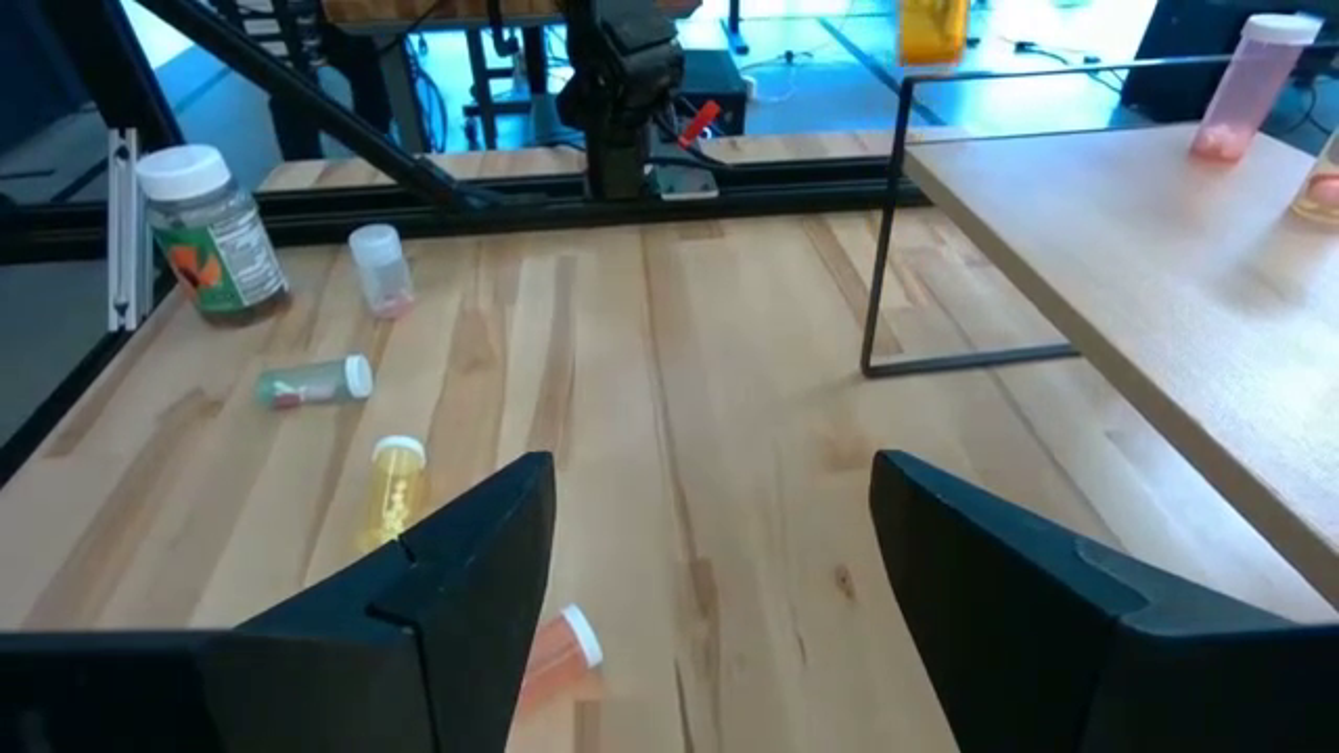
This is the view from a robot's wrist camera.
In the picture, would the white cap seen at (x=183, y=170) be moved right or left to get to the yellow vial seen at (x=398, y=492)?
right
Express, in the camera's frame, the shift needed to bring the bottle seen at (x=201, y=212) to the location of the yellow vial seen at (x=398, y=492): left/right, up/down, forward/back. Use inches.
6.3 inches to the right, 6.5 inches down, 3.2 inches back
Going by the picture alone, is the white cap seen at (x=183, y=170) up or down from the yellow vial seen at (x=398, y=492)? One word.
up
